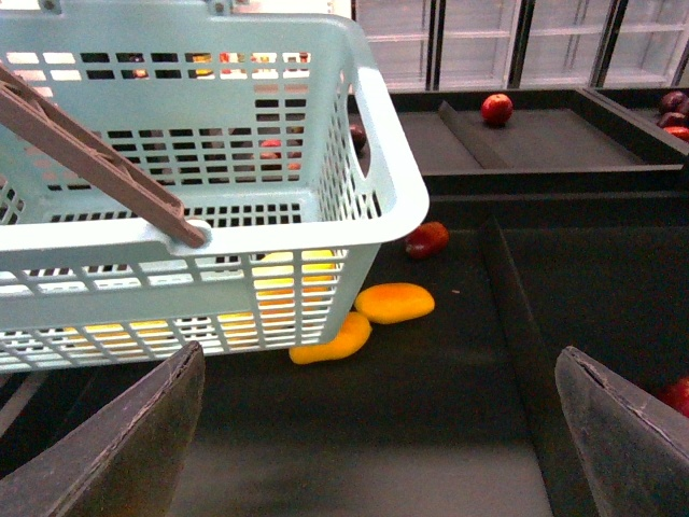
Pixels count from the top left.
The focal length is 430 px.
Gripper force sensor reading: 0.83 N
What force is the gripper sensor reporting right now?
0.83 N

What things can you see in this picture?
There is a pale green plastic basket with a brown handle, some yellow-orange and red fruit-like items, dark trays or bins, and two dark gripper fingers.

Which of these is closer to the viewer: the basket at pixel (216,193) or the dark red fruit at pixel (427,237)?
basket

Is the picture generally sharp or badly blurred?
Generally sharp

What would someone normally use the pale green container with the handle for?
It is a basket, normally used for carrying shopping or other items.

